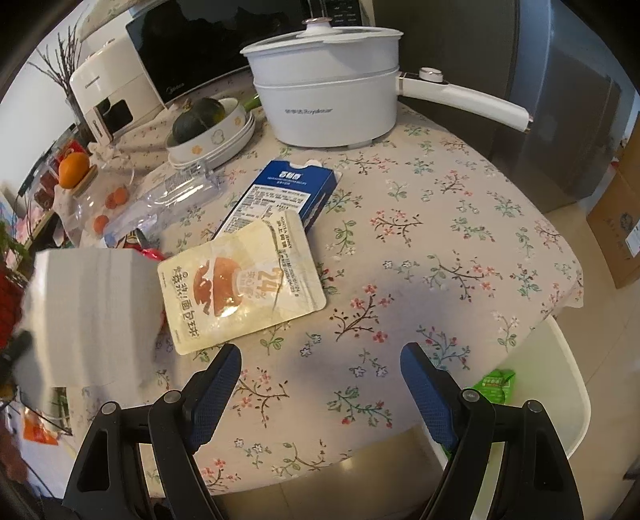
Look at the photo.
How far from the camera would you say the blue box at (280,192) is? Answer in inches.
The z-distance from the camera to the blue box at (280,192) is 10.3 inches.
Where along the depth axis is the white electric pot at (324,104), counting from the camera? Answer in inches.
The z-distance from the camera to the white electric pot at (324,104) is 9.9 inches.
How far does the surface at (386,326) lie from the point of view of this shot? Answer in inches.
The surface at (386,326) lies at roughly 8.0 inches from the camera.
camera distance: the cream bread pouch at (240,288) less than the green wrapper at (494,384)? True or false?
True.
Is the dark squash at (189,125) less than 20 inches away from where the picture was taken? True or false?
True.
Identify the one closer to the camera: the surface at (265,141) or the surface at (313,288).
The surface at (265,141) and the surface at (313,288) differ in depth, and the closer of them is the surface at (313,288).
Quick one: the surface at (264,278) nearer the lens than the surface at (143,148)? True or false?
True.
At what distance from the camera does the surface at (240,439) appear? Answer in inches.
The surface at (240,439) appears at a camera distance of 6.9 inches.
